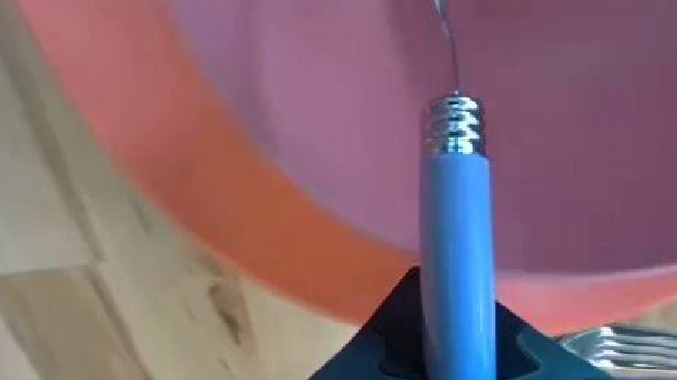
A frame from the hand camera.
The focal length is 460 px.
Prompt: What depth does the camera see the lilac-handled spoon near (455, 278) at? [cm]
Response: 6.2 cm.

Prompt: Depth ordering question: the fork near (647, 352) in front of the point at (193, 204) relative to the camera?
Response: No.

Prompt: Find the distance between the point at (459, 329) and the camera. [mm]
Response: 60 mm.

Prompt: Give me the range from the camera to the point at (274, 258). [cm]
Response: 14.6 cm.

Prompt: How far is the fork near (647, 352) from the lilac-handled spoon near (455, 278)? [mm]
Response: 206 mm.

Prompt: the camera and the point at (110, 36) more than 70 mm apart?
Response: Yes.

